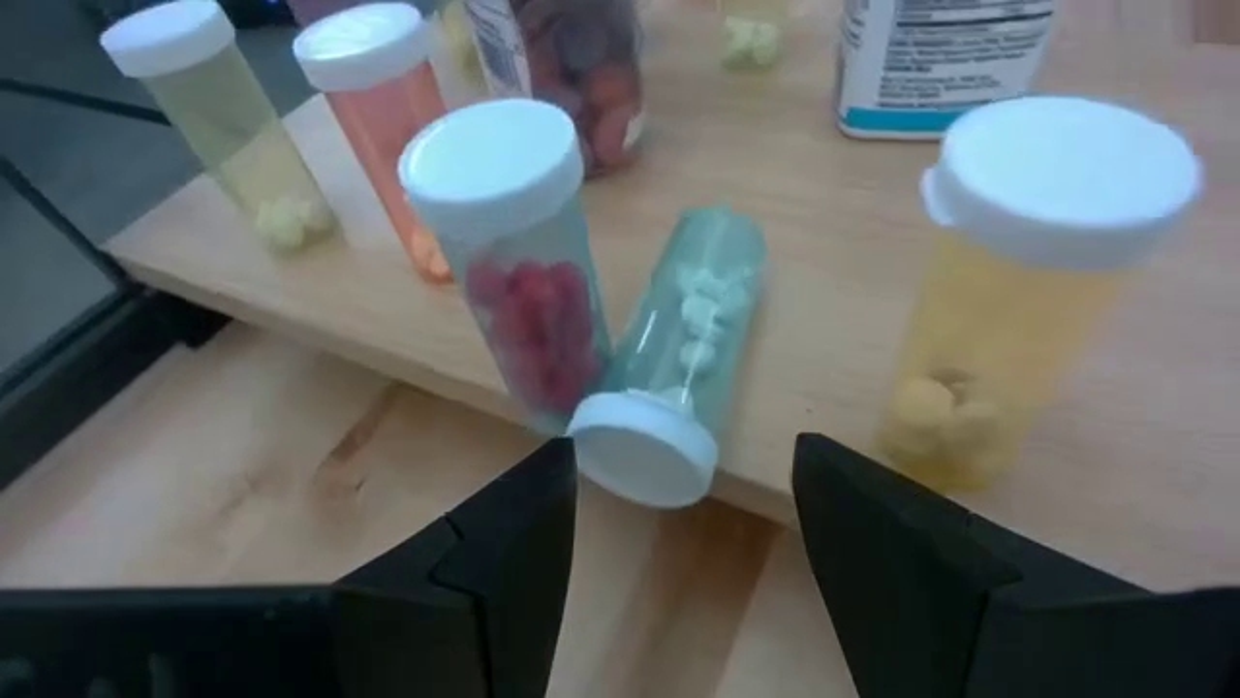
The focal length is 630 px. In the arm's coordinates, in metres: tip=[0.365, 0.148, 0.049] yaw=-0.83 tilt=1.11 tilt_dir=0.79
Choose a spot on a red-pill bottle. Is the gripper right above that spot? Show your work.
Red-pill bottle: at (518, 245)
Where the gripper would land: (684, 464)
Offset right in the picture ~ -0.020 m
Offset up in the picture ~ 0.013 m
Picture right, in the arm's axes = (cos(yaw), sin(yaw)) = (cos(-0.83), sin(-0.83)) = (0.675, -0.738)
Picture up, in the arm's axes = (-sin(yaw), cos(yaw)) = (0.738, 0.675)
Move = offset right * picture right + offset up * picture up = -0.020 * (0.675, -0.738) + 0.013 * (0.738, 0.675) = (-0.004, 0.024) m
Goal = tip + move = (0.365, 0.148) + (-0.004, 0.024) = (0.361, 0.172) m
Distance to move = sqrt((-0.004)**2 + 0.024**2) = 0.024 m
Lined up (within 0.02 m)? 0.024 >= 0.02, so no
